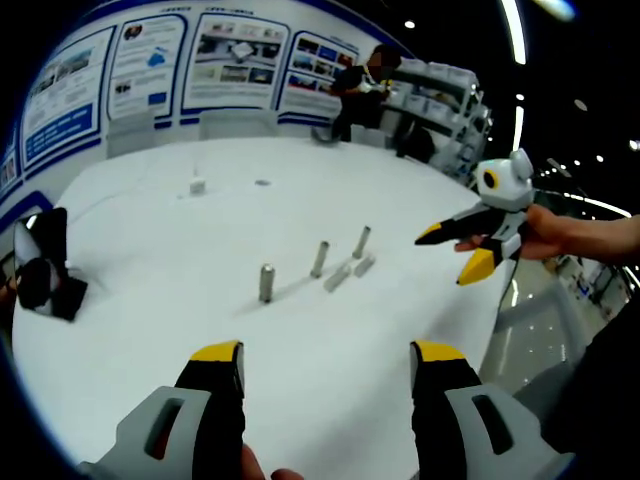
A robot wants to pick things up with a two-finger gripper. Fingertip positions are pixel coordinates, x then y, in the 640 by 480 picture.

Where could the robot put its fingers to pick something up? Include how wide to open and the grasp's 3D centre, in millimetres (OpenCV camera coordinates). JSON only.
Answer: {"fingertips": [[244, 283], [289, 288]], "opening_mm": 52, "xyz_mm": [-65, 46, 232]}

